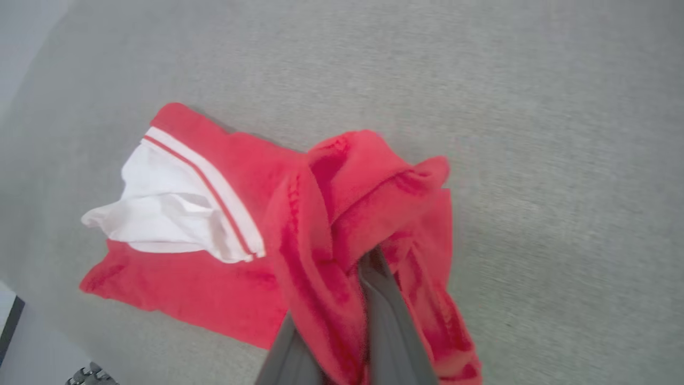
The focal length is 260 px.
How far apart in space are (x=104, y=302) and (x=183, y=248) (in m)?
0.136

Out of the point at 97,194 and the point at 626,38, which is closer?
the point at 626,38

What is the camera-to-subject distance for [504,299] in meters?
0.156

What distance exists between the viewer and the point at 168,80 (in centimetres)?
28.4

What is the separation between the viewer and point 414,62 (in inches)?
8.46

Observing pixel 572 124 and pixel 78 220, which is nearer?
pixel 572 124

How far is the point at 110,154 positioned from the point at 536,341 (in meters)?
0.410

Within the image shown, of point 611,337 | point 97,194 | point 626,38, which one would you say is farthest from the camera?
point 97,194

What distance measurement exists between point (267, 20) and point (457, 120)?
0.733 ft

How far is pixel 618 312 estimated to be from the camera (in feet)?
0.463

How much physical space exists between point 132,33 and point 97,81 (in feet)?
0.269

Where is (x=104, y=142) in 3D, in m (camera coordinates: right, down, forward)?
(-0.271, -0.056, 0.290)

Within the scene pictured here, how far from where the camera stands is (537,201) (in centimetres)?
16.5

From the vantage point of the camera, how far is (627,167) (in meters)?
0.159

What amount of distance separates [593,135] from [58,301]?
0.520m

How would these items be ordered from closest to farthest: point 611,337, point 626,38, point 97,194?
point 611,337
point 626,38
point 97,194

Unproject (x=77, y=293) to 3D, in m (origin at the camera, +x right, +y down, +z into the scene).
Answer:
(-0.282, 0.108, 0.266)

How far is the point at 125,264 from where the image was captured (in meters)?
0.223

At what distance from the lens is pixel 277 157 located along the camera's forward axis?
0.638 ft

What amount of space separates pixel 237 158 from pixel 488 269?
18.9 cm

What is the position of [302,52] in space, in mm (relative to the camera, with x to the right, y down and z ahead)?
(-37, -131, 246)

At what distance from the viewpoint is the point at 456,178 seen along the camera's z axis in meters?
0.180

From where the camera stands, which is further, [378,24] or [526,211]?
[378,24]
